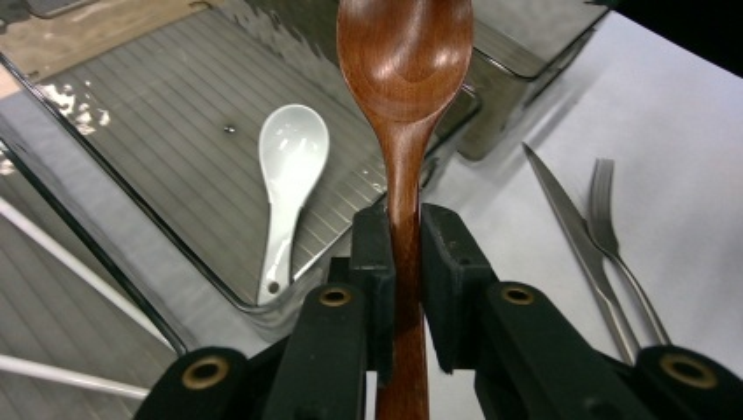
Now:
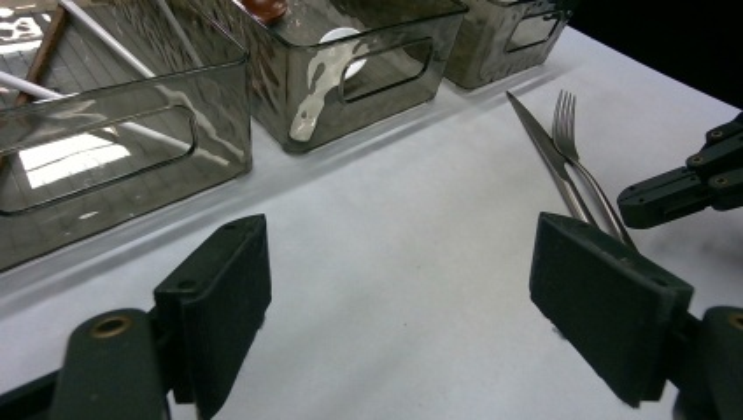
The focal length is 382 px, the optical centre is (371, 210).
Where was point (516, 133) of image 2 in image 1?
[541, 220]
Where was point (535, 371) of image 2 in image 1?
out of view
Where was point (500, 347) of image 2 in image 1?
out of view
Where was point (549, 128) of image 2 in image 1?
[579, 202]
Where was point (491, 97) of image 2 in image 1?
[506, 158]
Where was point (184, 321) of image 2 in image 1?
on the gripper
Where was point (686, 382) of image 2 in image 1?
on the gripper
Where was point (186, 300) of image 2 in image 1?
on the gripper
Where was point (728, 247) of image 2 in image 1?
out of view
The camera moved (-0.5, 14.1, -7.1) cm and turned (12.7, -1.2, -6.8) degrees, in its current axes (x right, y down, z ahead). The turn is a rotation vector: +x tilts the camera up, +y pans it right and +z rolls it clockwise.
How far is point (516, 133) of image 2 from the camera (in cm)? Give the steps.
Match in image 1: (541, 220)
Lens distortion: small
With the camera's turn undone = (541, 220) rotated by (-12.7, 1.2, 6.8) degrees = (550, 329)
Parallax in y = 329 - 133 = 196 px
Pixels from centre = 329 - 210 = 119 px
Depth = (focal length × move down - pixels from centre × move ahead) / parallax = (382 × 14.1 - 119 × (-7.1)) / 196 = (5386.2 - (-844.9)) / 196 = 6231.1 / 196 = 31.8 cm
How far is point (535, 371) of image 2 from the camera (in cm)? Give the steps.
Match in image 1: out of view, so can't triangulate
Depth by eye ≈ 18.5 cm
